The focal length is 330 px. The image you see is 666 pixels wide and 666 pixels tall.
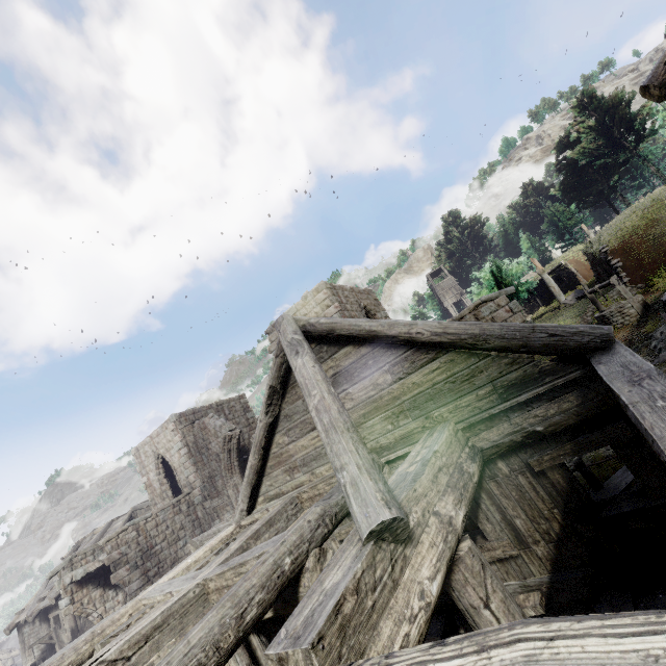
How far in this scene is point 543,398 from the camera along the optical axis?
190 inches

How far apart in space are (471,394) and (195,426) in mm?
18972

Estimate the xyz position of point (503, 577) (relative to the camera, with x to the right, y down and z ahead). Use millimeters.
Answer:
(2912, 4176, 5699)

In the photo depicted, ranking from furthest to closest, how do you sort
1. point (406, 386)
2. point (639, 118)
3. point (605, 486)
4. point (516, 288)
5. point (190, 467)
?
point (639, 118)
point (516, 288)
point (190, 467)
point (605, 486)
point (406, 386)

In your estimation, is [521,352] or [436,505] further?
[521,352]

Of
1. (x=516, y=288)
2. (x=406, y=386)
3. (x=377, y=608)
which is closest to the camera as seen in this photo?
(x=377, y=608)

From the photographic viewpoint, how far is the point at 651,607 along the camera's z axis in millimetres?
4355

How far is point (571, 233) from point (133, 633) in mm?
56338

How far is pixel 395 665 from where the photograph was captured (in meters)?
1.39

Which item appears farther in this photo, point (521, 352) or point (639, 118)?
point (639, 118)

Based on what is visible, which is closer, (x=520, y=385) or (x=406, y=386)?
(x=520, y=385)

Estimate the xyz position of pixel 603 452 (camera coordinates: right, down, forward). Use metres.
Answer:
(7.81, 3.45, 9.63)

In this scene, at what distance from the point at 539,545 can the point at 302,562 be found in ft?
13.0

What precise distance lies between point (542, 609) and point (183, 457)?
64.8 ft

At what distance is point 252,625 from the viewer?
3350 millimetres

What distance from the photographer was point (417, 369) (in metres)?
5.68

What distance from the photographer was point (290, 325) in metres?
6.34

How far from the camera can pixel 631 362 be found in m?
3.44

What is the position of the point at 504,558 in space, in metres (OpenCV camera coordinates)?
(2.90, 3.82, 5.64)

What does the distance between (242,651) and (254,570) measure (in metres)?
2.51

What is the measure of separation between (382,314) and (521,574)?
14571 millimetres

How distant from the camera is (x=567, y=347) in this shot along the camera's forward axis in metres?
4.45

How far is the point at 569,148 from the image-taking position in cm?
3662
